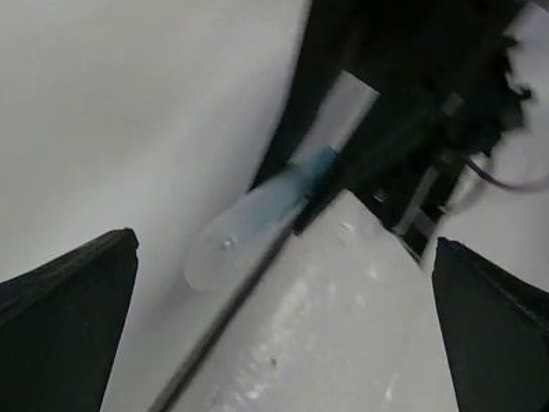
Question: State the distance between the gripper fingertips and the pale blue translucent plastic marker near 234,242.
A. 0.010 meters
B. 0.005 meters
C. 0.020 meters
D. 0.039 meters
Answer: D

